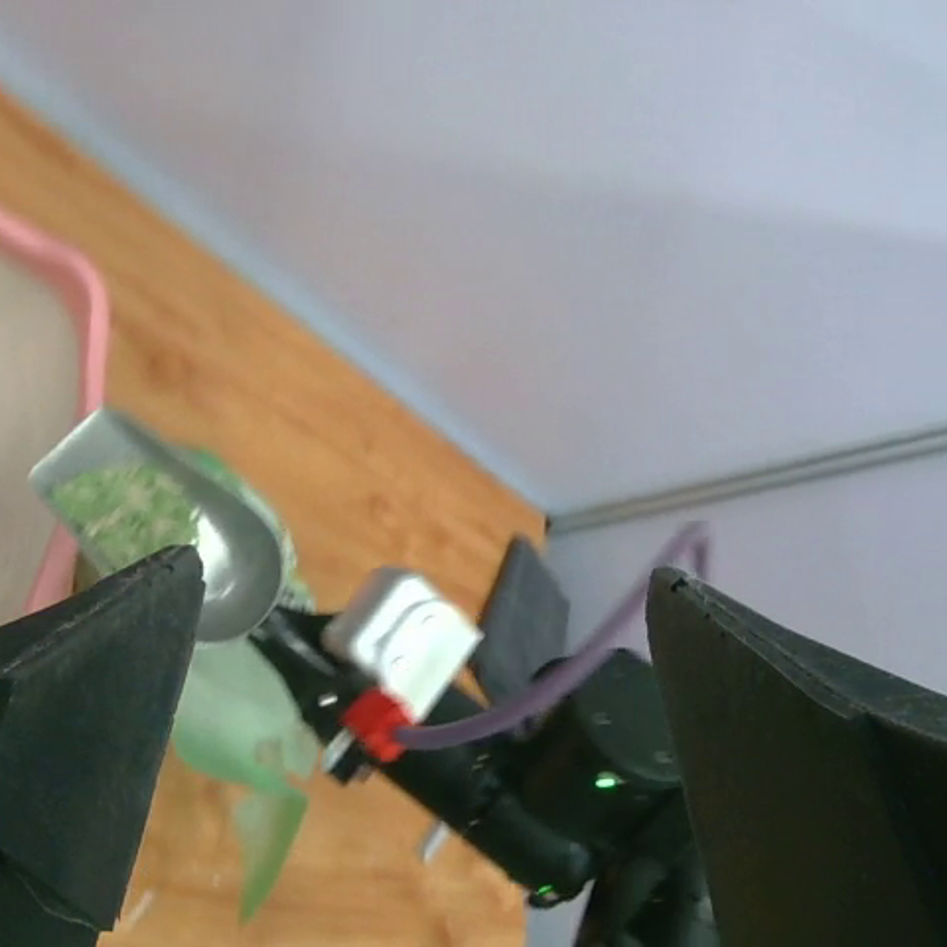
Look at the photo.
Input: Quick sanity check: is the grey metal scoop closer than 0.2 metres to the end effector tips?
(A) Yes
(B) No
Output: (B) No
